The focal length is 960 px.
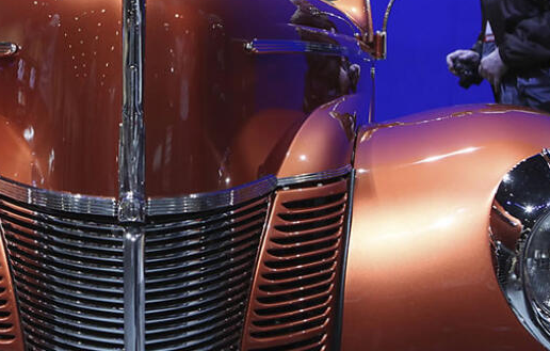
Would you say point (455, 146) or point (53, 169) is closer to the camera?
point (53, 169)

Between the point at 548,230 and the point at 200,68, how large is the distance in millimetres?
573

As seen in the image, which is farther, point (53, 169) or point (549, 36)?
point (549, 36)

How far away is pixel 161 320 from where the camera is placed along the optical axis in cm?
134

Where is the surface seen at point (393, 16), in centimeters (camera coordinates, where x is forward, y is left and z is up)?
(645, -75, 102)

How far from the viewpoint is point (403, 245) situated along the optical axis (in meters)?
1.52

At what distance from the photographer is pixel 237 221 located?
1.42 meters

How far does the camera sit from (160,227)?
134cm

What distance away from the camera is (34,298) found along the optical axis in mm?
1359

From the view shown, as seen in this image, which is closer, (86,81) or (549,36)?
(86,81)

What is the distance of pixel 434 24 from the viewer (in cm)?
634

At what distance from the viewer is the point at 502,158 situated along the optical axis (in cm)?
160

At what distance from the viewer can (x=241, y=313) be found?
1431 millimetres

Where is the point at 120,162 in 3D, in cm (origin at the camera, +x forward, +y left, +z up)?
(132, 21, 2)

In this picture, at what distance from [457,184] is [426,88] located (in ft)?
16.1

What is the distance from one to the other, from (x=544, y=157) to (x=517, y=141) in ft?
0.20

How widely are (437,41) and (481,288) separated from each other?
5.02m

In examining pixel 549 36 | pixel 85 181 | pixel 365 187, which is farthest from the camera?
pixel 549 36

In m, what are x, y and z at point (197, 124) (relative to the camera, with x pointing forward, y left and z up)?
(1.39, 0.11, 0.07)

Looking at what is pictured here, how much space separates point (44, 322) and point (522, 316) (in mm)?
709

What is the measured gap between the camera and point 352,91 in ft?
6.05

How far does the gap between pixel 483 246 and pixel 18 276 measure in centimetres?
71

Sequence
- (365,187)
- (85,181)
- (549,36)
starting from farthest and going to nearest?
(549,36) > (365,187) > (85,181)
